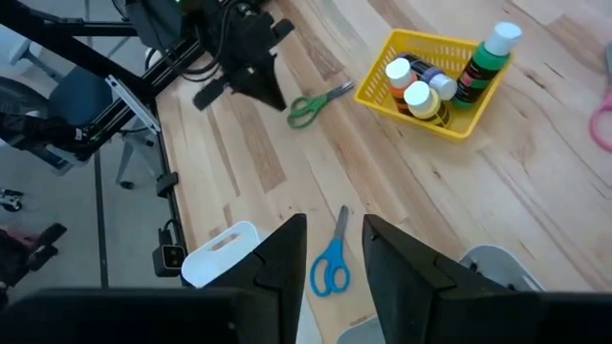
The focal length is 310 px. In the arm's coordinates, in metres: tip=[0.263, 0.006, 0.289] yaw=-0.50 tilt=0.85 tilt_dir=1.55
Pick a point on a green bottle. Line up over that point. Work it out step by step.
Green bottle: pixel (486, 59)
Going straight down, the gripper lands at: (437, 272)
Offset right in the picture ≈ 0.088 m
Offset up in the picture ≈ 0.209 m
Picture right, in the arm's axes = (cos(yaw), sin(yaw)) = (cos(-0.50), sin(-0.50)) = (0.878, -0.479)
Picture up, in the arm's axes = (-sin(yaw), cos(yaw)) = (0.479, 0.878)
Move = offset right × picture right + offset up × picture up = 0.088 × (0.878, -0.479) + 0.209 × (0.479, 0.878) = (0.177, 0.141) m
New position = tip + move = (0.263, 0.006) + (0.177, 0.141) = (0.440, 0.147) m
Length of the move = √(0.177² + 0.141²) = 0.226 m
Already lined up (within 0.02 m)? 0.226 ≥ 0.02, so no
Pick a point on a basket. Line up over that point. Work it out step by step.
Basket: pixel (457, 122)
Going straight down, the gripper lands at: (437, 272)
Offset right in the picture ≈ 0.051 m
Offset up in the picture ≈ 0.178 m
Picture right, in the arm's axes = (cos(yaw), sin(yaw)) = (cos(-0.50), sin(-0.50)) = (0.878, -0.479)
Picture up, in the arm's axes = (-sin(yaw), cos(yaw)) = (0.479, 0.878)
Move = offset right × picture right + offset up × picture up = 0.051 × (0.878, -0.479) + 0.178 × (0.479, 0.878) = (0.130, 0.132) m
New position = tip + move = (0.263, 0.006) + (0.130, 0.132) = (0.393, 0.138) m
Length of the move = √(0.130² + 0.132²) = 0.185 m
Already lined up (within 0.02 m)? 0.185 ≥ 0.02, so no
